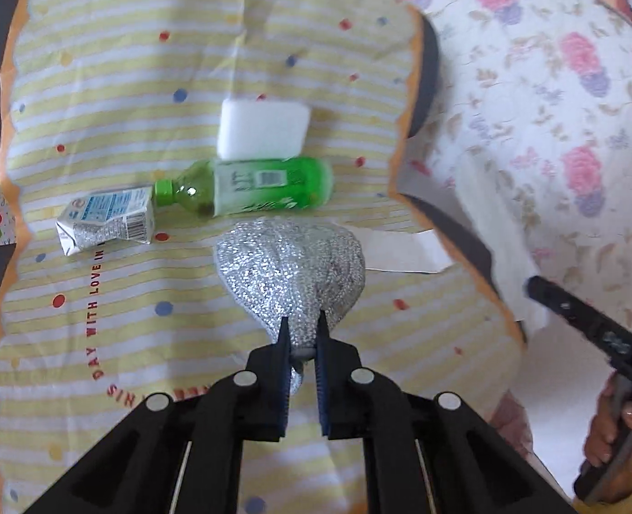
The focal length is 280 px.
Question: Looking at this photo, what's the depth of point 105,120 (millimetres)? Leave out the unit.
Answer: 193

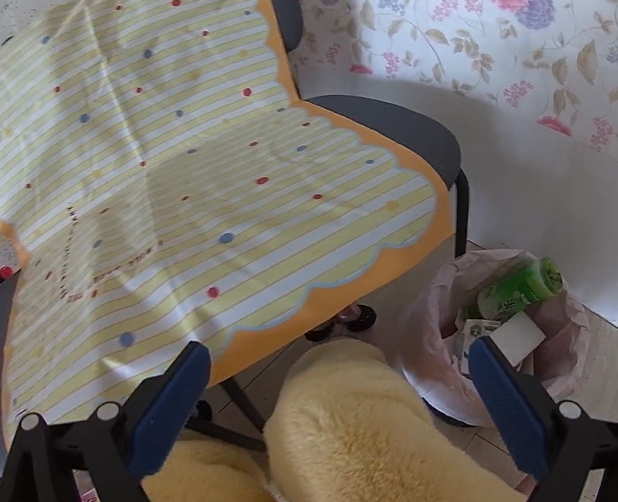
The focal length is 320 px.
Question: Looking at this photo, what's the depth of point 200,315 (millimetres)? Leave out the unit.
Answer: 252

